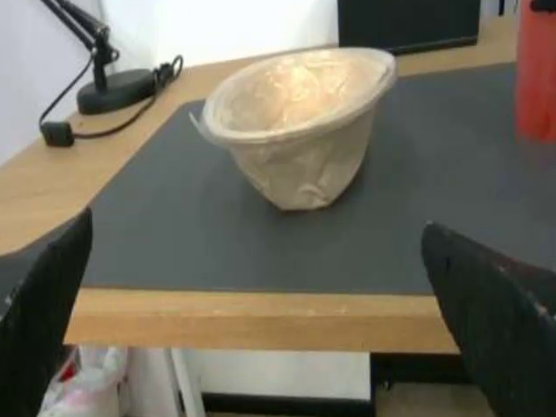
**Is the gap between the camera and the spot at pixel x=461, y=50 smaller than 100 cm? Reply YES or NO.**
YES

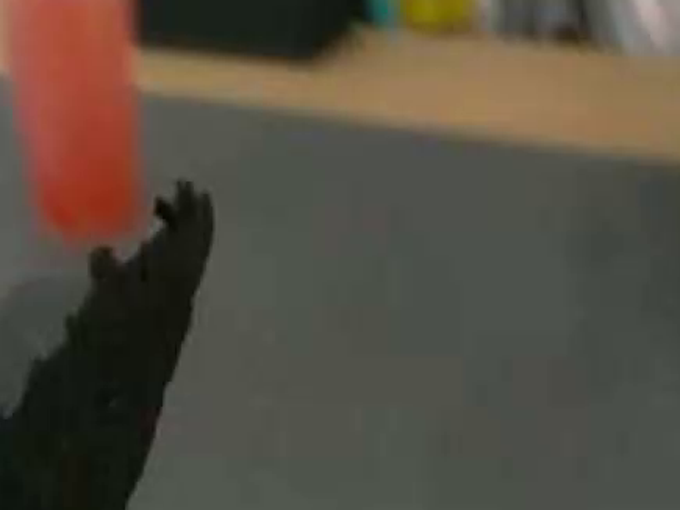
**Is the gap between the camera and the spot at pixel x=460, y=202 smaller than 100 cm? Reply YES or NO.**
YES

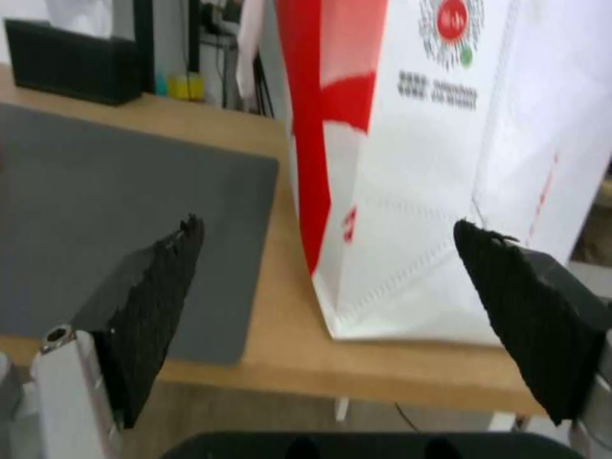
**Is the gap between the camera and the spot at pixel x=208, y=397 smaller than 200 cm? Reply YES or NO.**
YES

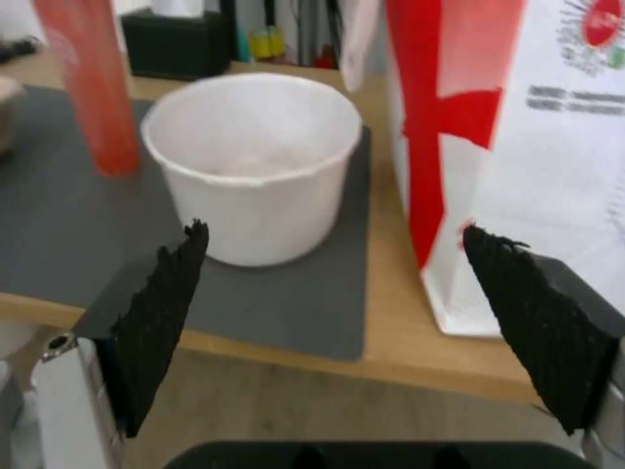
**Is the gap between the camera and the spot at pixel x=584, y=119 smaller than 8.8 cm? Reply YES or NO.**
NO

